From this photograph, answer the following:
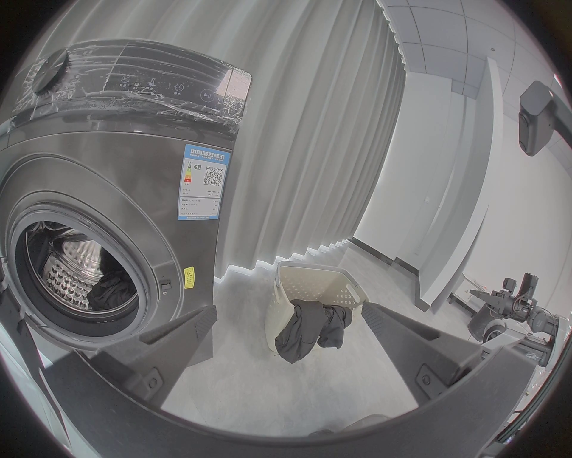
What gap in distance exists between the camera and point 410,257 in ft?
6.249

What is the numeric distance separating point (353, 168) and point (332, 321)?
137.8cm

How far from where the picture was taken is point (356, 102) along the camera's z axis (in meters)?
0.912

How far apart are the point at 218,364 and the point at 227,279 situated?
0.511 metres

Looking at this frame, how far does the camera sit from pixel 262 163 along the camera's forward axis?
0.775 m

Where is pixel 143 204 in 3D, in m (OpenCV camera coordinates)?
(-0.192, -0.031, 0.161)

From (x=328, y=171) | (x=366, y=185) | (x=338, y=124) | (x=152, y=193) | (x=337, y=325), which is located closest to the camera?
(x=152, y=193)

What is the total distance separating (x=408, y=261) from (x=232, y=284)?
95.95 inches

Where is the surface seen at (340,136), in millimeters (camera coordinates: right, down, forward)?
(410, -686, 1014)

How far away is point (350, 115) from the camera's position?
0.954 metres

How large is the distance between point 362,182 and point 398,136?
42.67 inches

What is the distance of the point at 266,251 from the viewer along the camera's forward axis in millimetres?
1111

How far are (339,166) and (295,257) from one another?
0.868 meters

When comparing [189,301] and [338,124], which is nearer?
[189,301]

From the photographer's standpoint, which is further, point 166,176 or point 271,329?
point 271,329

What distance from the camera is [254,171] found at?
0.787 meters

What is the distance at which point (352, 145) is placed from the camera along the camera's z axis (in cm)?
116.7

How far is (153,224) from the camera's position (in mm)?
181

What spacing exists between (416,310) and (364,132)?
68.00 inches

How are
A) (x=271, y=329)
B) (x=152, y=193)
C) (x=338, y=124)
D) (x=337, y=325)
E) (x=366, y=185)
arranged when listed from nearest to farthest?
(x=152, y=193), (x=337, y=325), (x=271, y=329), (x=338, y=124), (x=366, y=185)

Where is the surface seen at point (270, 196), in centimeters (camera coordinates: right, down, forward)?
(-8.7, -17.8, 85.0)

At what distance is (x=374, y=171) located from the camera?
1.723 metres

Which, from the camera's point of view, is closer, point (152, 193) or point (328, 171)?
point (152, 193)
